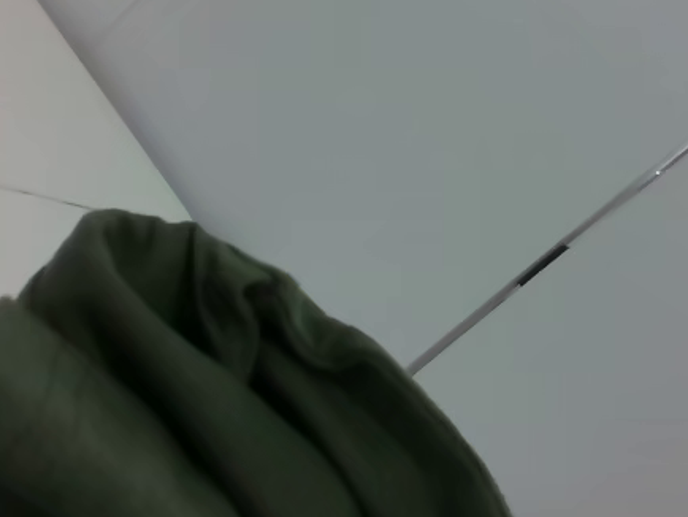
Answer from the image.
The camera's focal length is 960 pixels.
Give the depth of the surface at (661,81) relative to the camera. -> 63.6 cm, roughly.
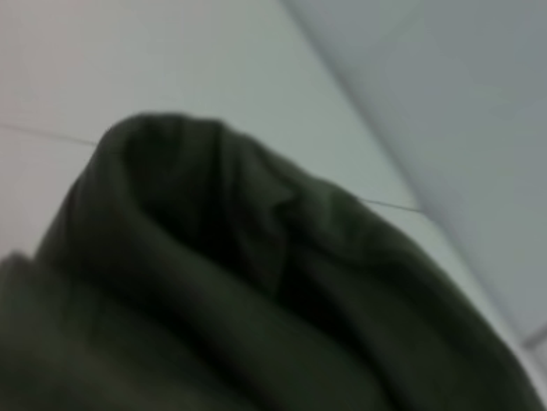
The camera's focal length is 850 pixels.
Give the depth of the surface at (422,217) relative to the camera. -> 86.8 cm, roughly.
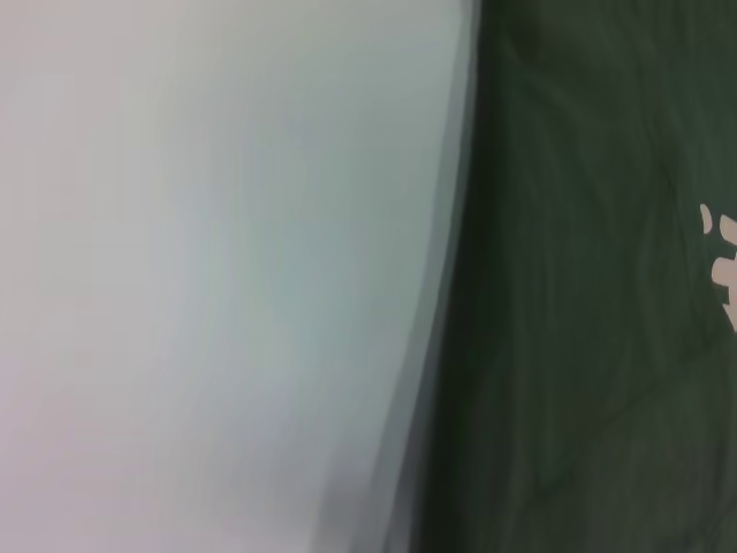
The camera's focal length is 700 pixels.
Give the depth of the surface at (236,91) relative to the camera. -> 18.1 cm, roughly.
